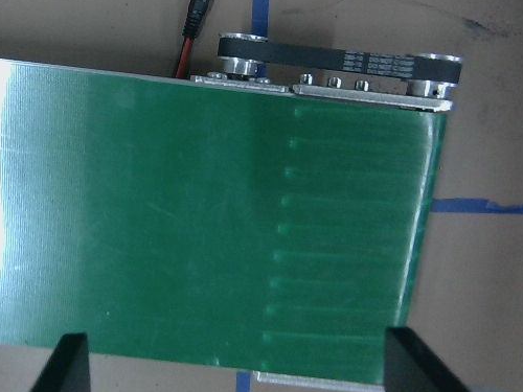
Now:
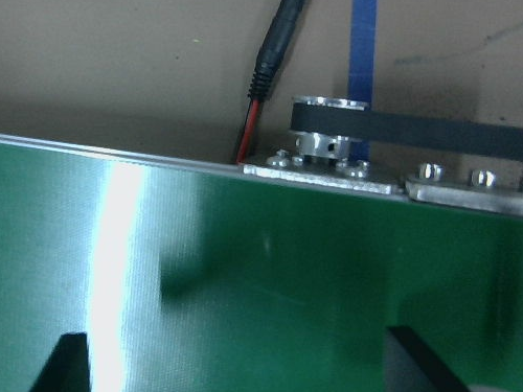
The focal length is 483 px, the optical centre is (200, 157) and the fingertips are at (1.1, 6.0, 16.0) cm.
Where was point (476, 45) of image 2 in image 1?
[332, 2]
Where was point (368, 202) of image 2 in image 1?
[271, 97]
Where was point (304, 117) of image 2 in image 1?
[227, 47]
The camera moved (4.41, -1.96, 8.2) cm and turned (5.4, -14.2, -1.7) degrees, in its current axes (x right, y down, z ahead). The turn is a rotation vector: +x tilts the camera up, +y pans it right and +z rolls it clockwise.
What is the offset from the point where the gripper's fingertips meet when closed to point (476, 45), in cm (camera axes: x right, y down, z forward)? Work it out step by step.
Same point in image 1: (332, 2)
Lens distortion: small
Without the rotation = (332, 2) rotated by (-5.4, 14.2, 1.7) degrees = (472, 43)
Shift in x = 472 - 476 = -4 px, too small to triangulate
Estimated depth ≈ 19.4 cm
Right of the camera = (x - centre x) · depth / focal length = (476 - 200) · 19.4 / 483 = 11.1 cm
Down from the camera = (y - centre y) · depth / focal length = (45 - 157) · 19.4 / 483 = -4.5 cm
From the fingertips = (right, down, depth) - fingertips = (11.1, -4.5, 19.4) - (1.1, 6.0, 16.0) = (10.0, -10.5, 3.4) cm
Between the fingers? no
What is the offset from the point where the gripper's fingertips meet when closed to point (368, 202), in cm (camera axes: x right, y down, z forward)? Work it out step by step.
Same point in image 1: (271, 97)
Lens distortion: small
Without the rotation = (271, 97) rotated by (-5.4, 14.2, 1.7) degrees = (401, 145)
Shift in y = 145 - 202 = -57 px
Pixels from centre = 145 - 157 = -12 px
Depth = (focal length · move down - pixels from centre · move ahead) / shift = (483 · (-1.96) - (-12) · 8.2) / (-57) = (-946.68 - (-98.4)) / (-57) = -848.28 / (-57) = 14.9 cm
Right of the camera = (x - centre x) · depth / focal length = (368 - 200) · 14.9 / 483 = 5.2 cm
Down from the camera = (y - centre y) · depth / focal length = (202 - 157) · 14.9 / 483 = 1.4 cm
From the fingertips = (right, down, depth) - fingertips = (5.2, 1.4, 14.9) - (1.1, 6.0, 16.0) = (4.1, -4.6, -1.1) cm
Between the fingers? no
